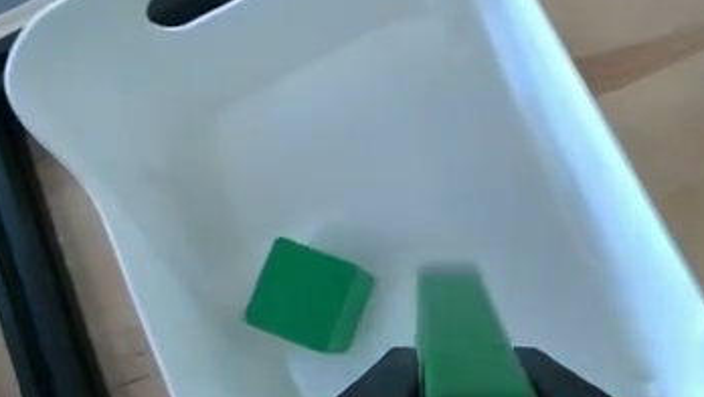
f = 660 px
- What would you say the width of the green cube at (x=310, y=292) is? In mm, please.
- About 38 mm
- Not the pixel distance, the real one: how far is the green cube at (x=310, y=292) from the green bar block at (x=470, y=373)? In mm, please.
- About 133 mm
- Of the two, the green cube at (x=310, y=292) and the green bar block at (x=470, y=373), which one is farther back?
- The green cube
